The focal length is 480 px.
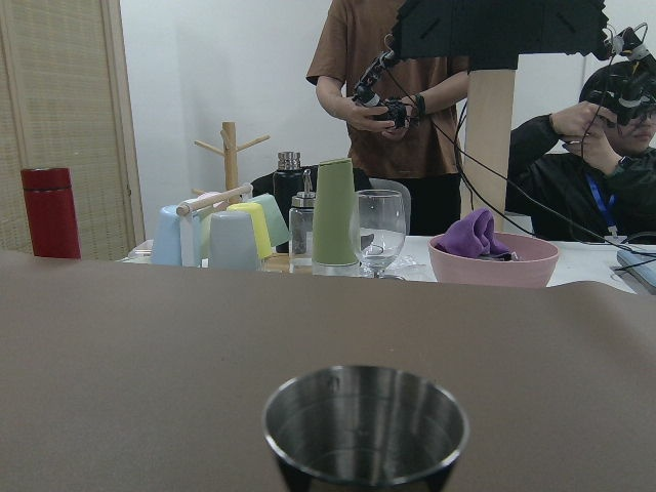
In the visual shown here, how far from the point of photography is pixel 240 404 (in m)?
0.318

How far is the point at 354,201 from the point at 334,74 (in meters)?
1.030

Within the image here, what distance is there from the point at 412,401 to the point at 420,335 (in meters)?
0.296

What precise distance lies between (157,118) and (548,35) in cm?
212.6

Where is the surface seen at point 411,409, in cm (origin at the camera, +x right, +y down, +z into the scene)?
(2.3, 4.4, 13.0)

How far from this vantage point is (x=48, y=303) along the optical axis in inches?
19.52

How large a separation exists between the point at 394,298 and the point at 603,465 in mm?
267

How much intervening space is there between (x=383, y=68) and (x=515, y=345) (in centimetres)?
94.4

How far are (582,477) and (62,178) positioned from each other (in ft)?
2.350

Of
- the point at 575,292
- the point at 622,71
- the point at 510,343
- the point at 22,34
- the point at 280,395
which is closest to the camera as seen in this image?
the point at 280,395

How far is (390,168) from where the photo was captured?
1521 mm

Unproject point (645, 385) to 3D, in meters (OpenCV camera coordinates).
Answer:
(0.223, 0.097, 0.334)

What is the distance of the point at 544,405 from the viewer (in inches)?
12.36

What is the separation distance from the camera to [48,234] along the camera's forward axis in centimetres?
69.6

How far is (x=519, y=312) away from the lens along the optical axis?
46.7 centimetres

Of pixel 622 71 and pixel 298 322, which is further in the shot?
pixel 622 71

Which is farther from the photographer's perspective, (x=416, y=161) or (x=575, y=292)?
(x=416, y=161)

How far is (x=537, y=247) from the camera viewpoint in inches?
30.87

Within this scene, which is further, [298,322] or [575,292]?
[575,292]

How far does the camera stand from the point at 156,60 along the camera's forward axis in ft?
8.222

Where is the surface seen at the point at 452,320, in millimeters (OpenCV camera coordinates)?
(117, 67, 450)

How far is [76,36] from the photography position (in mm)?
1582

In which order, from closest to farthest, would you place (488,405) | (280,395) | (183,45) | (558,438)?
(280,395)
(558,438)
(488,405)
(183,45)
